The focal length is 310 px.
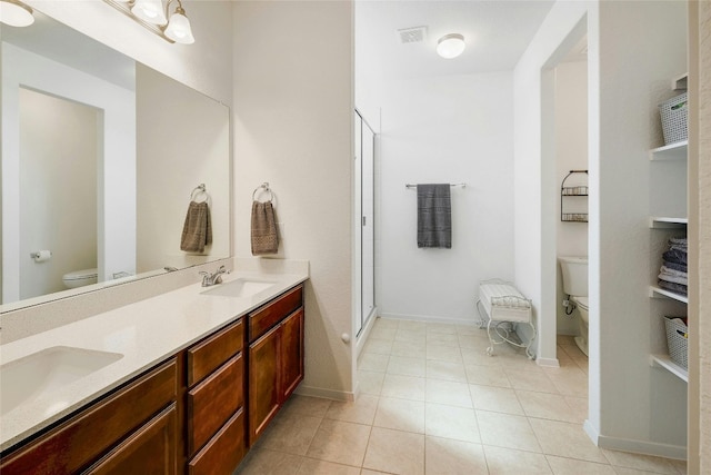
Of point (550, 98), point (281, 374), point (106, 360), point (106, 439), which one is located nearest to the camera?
point (106, 439)

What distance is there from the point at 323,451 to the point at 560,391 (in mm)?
1691

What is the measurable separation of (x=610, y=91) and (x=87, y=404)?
2.41 meters

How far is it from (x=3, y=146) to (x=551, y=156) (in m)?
3.11

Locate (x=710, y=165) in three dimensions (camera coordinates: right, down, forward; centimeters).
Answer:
(46, -9, 39)

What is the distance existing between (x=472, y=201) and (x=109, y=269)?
10.3ft

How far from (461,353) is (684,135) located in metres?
2.07

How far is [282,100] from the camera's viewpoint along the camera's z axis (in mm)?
2045

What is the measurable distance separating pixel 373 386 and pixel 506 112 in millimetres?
2982

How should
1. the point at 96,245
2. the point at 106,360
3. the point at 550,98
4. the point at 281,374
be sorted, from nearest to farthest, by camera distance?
the point at 106,360 → the point at 96,245 → the point at 281,374 → the point at 550,98

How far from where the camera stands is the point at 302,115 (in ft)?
6.61

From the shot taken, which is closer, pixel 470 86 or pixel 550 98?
pixel 550 98

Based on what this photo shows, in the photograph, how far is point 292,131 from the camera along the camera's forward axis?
6.67 ft

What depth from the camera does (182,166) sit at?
5.88ft

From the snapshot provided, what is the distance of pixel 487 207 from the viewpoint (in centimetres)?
330

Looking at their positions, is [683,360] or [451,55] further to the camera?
[451,55]

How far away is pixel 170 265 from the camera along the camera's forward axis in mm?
1696

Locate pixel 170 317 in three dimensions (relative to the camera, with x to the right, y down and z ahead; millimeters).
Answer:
(-762, 329, 1257)

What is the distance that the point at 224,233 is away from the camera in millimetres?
2082

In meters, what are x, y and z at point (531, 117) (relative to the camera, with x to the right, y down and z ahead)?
(1.53, -1.05, 2.66)

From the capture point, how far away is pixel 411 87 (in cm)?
341

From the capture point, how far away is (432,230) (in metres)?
3.34

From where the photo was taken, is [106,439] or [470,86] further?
[470,86]
